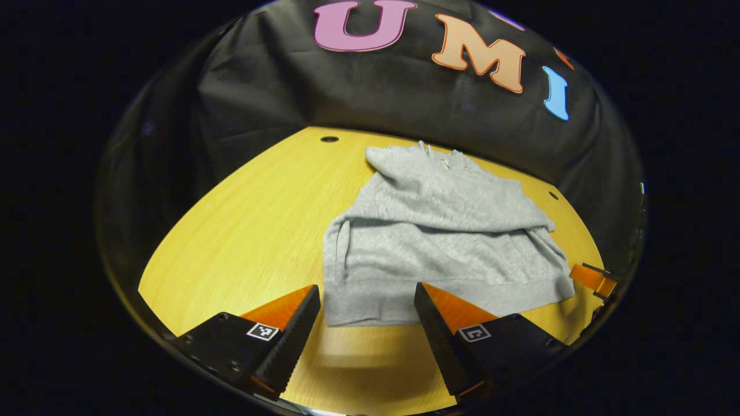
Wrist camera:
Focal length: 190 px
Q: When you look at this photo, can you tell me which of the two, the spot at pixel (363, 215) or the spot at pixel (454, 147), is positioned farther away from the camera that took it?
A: the spot at pixel (454, 147)
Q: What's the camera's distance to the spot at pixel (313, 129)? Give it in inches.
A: 21.7 inches
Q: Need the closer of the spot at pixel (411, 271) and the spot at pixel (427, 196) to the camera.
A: the spot at pixel (411, 271)
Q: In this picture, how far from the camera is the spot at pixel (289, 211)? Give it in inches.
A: 9.5 inches
